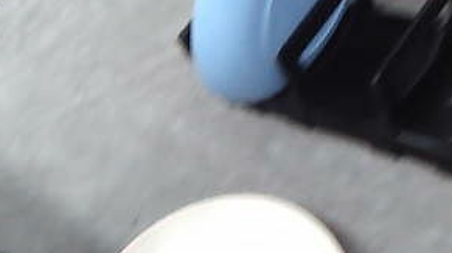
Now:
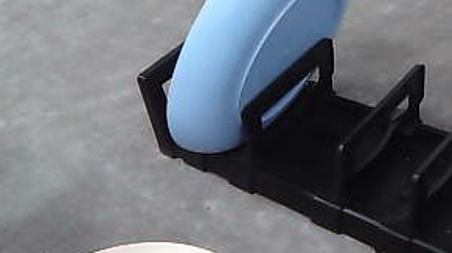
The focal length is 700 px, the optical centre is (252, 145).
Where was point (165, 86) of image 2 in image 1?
hidden
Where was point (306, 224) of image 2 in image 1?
[366, 154]
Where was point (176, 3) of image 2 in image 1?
out of view
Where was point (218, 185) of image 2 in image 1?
[277, 127]
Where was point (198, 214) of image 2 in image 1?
[261, 160]
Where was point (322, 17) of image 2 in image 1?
out of view
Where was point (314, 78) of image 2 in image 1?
out of view
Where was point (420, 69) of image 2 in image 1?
out of view
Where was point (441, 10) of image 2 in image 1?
out of view
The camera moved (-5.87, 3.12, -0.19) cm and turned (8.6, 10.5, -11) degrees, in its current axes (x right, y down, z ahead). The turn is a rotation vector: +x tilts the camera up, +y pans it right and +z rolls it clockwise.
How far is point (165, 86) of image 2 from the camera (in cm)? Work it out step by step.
Match in image 1: hidden, so can't triangulate
Depth by eye ≈ 59.6 cm
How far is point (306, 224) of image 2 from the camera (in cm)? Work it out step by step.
Match in image 1: (366, 154)
Lens distortion: small
With the camera's turn undone = (366, 154) rotated by (-8.6, -10.5, 11) degrees = (224, 268)
Shift in x = 224 - 306 = -82 px
Pixels from centre = 224 - 252 = -28 px
Depth = (focal length * move right - pixels from centre * move ahead) / shift = (700 * (-5.87) - (-28) * (-0.19)) / (-82) = (-4109 - 5.32) / (-82) = -4114.32 / (-82) = 50.2 cm
